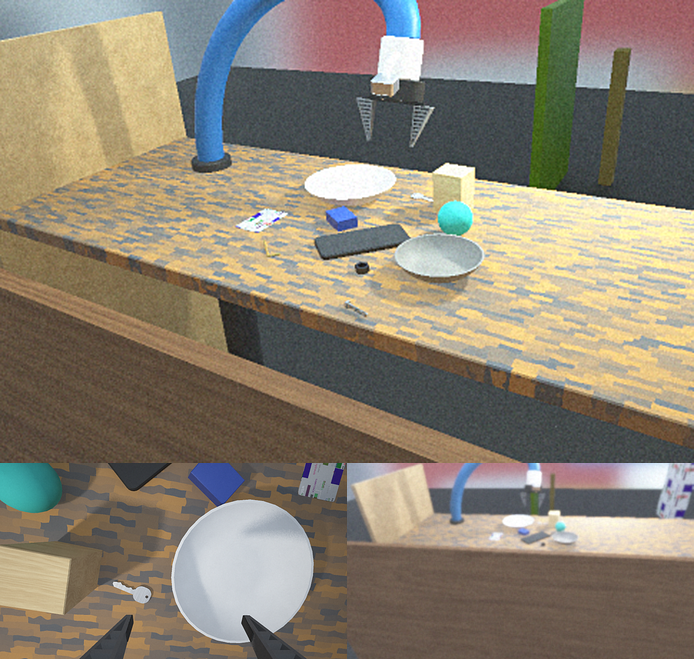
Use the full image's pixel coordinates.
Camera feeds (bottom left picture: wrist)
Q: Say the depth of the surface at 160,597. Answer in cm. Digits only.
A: 22.6
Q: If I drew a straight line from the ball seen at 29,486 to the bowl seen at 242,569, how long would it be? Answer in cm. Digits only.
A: 24.5
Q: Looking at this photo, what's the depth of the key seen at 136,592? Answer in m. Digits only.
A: 0.219
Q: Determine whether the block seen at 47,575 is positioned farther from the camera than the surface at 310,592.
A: No.
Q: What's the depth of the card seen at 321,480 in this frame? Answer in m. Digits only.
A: 0.218
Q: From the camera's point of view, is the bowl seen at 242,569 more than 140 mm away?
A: Yes.
